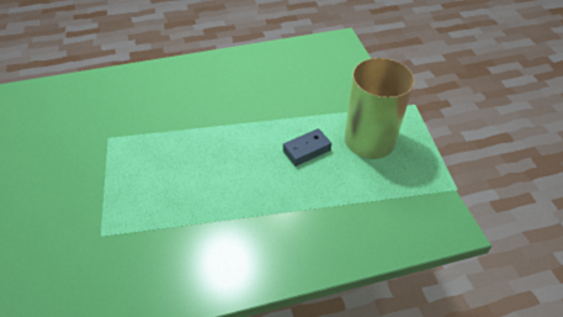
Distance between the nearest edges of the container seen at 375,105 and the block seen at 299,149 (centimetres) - 3.6 cm
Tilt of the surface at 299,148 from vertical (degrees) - 89 degrees
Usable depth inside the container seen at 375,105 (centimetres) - 16.6 cm
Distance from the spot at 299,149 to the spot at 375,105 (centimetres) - 18.4 cm
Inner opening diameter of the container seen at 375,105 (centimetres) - 11.3 cm
